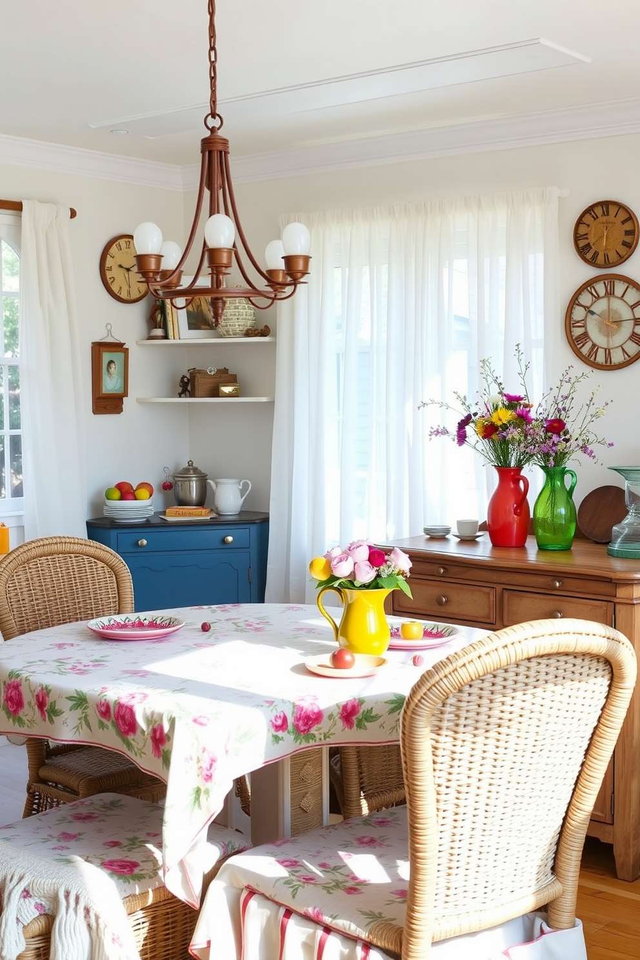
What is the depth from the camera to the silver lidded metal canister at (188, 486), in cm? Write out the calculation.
Edge pixels: (190, 460), (190, 506)
Actual size across the view ≈ 23.0 cm
Size in the image = 506 − 460 = 46 px
Focal length ≈ 1050 px
Distance from the camera = focal length × actual size / size in the image = 1050 × 23.0 / 46 = 525.0 cm
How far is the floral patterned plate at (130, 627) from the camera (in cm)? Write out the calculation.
Edge pixels: (87, 627), (182, 627)
Actual size across the view ≈ 25.9 cm
Size in the image = 182 − 87 = 95 px
Distance from the camera = focal length × actual size / size in the image = 1050 × 25.9 / 95 = 286.3 cm
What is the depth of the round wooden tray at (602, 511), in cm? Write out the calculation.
Edge pixels: (606, 485), (606, 544)
Actual size across the view ≈ 22.4 cm
Size in the image = 544 − 485 = 59 px
Distance from the camera = focal length × actual size / size in the image = 1050 × 22.4 / 59 = 398.6 cm
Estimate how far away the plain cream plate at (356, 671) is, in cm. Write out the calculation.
Edge pixels: (303, 664), (386, 664)
Actual size across the view ≈ 19.3 cm
Size in the image = 386 − 303 = 83 px
Distance from the camera = focal length × actual size / size in the image = 1050 × 19.3 / 83 = 244.2 cm
